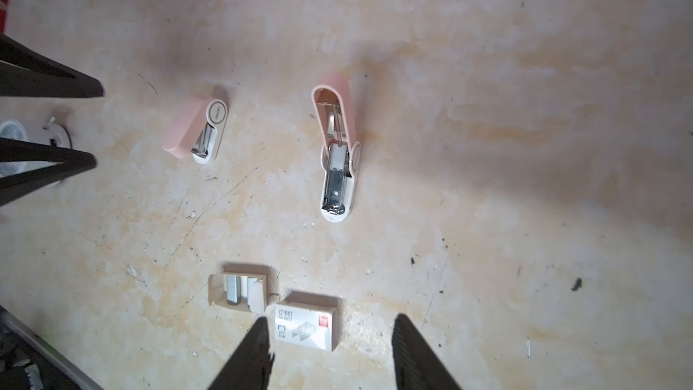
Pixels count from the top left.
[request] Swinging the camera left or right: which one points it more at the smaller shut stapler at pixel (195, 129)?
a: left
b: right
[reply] a
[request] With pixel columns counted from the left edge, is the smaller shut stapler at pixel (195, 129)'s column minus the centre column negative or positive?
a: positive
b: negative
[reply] b
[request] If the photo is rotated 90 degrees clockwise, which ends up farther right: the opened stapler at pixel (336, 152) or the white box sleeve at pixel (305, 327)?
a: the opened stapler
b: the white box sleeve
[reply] a
